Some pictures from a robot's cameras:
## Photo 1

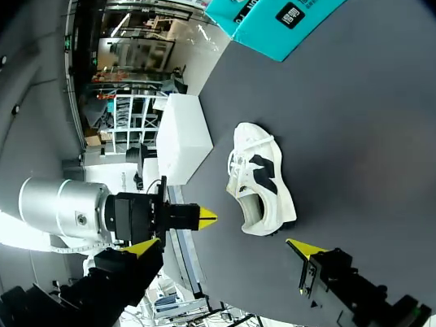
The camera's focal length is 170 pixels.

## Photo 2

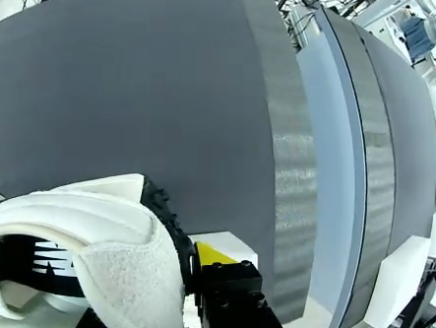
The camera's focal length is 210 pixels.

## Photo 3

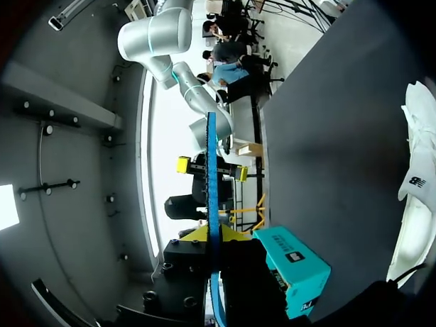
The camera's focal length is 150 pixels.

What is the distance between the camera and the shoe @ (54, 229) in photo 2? It's 55 millimeters away.
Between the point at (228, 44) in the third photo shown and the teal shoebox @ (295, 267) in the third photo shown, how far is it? Roughly 2982 millimeters in a straight line.
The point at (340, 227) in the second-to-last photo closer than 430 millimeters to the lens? no
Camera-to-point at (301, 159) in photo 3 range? I'd estimate 516 millimeters.
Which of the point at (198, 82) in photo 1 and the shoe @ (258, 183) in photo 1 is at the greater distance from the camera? That's the point at (198, 82) in photo 1.
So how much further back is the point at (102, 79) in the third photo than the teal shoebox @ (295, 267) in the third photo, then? Something like 1822 millimeters.
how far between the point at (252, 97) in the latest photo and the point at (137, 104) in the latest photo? I'd say 2669 millimeters.
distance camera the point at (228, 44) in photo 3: I'd say 2046 millimeters.
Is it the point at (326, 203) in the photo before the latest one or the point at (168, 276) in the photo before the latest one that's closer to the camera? Closer: the point at (168, 276) in the photo before the latest one
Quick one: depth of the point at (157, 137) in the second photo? Close to 383 millimeters.
